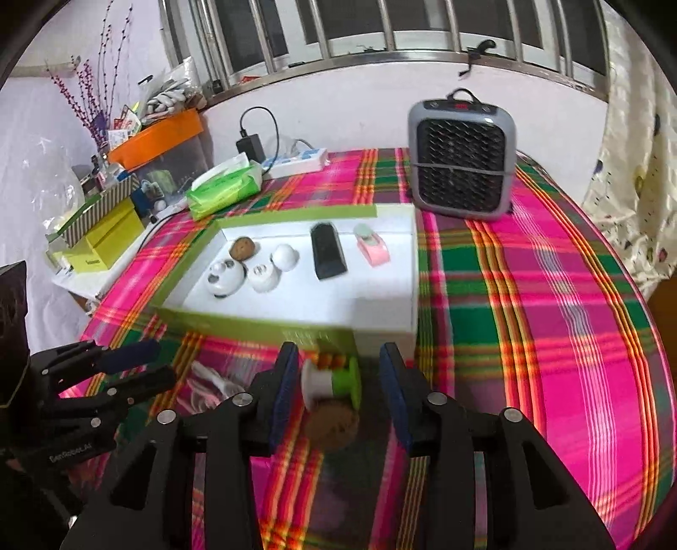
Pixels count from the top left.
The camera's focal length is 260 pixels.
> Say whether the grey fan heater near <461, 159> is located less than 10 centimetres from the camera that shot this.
No.
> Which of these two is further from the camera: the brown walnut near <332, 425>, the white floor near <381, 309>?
white floor
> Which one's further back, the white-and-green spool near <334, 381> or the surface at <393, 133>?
surface at <393, 133>
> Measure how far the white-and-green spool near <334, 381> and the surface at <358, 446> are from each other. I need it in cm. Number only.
4.4
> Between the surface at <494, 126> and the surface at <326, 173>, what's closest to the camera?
surface at <494, 126>
